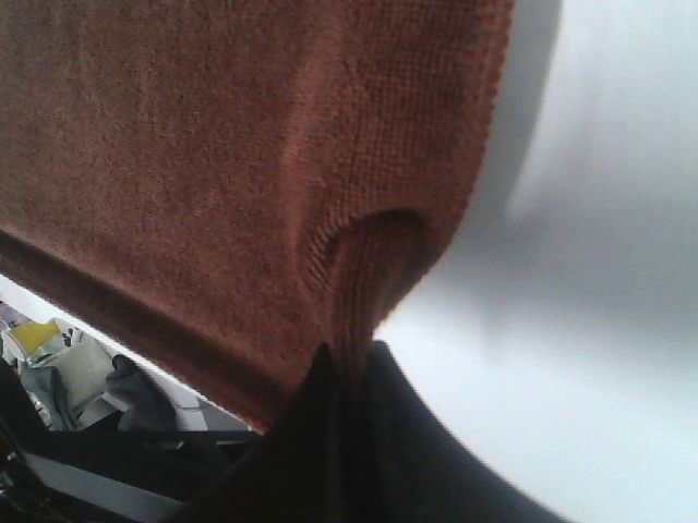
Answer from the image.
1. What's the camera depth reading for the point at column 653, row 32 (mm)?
The depth is 92 millimetres.
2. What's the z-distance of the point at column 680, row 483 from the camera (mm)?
Its depth is about 135 millimetres.
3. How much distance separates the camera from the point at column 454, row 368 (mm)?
Its depth is about 159 millimetres.
